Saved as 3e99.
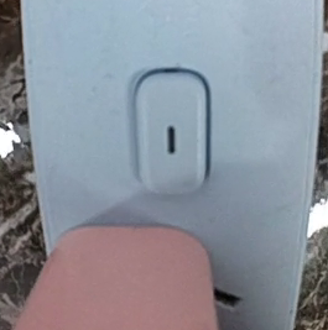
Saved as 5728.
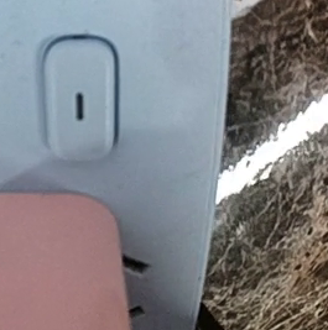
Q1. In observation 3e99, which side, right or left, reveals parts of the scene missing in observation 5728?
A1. left

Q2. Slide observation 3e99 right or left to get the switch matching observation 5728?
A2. left

